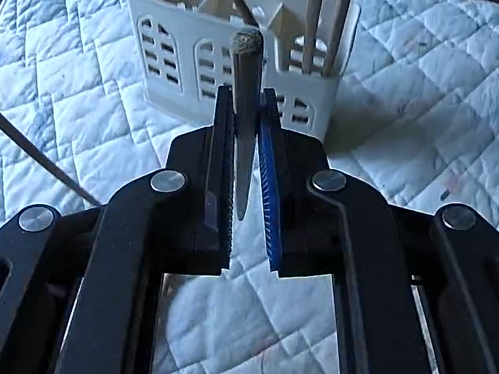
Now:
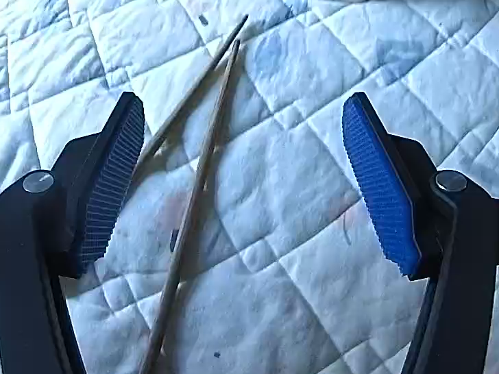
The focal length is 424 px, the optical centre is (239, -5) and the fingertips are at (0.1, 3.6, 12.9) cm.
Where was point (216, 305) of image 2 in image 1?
out of view
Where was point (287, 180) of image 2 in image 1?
[222, 322]
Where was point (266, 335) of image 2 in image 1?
out of view
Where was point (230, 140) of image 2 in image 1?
[182, 285]
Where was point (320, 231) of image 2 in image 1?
[242, 363]
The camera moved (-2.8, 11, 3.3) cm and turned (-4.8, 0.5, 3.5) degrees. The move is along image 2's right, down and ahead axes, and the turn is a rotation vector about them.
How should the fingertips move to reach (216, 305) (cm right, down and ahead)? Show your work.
In image 1: out of view, so can't triangulate
Depth by eye ≈ 16.6 cm
Right of the camera ≈ -1.1 cm
Down from the camera ≈ 15.2 cm
From the fingertips = (right, down, depth) − fingertips = (-1.1, 15.2, 16.6) − (0.1, 3.6, 12.9) = (-1.2, 11.6, 3.7) cm
Between the fingers? no
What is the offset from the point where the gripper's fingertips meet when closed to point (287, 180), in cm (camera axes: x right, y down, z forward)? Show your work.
In image 1: (222, 322)
Lens distortion: too large to triangulate
Depth by eye ≈ 22.4 cm
Right of the camera ≈ 2.7 cm
Down from the camera ≈ 10.6 cm
From the fingertips = (right, down, depth) − fingertips = (2.7, 10.6, 22.4) − (0.1, 3.6, 12.9) = (2.6, 7.0, 9.5) cm
Between the fingers? no
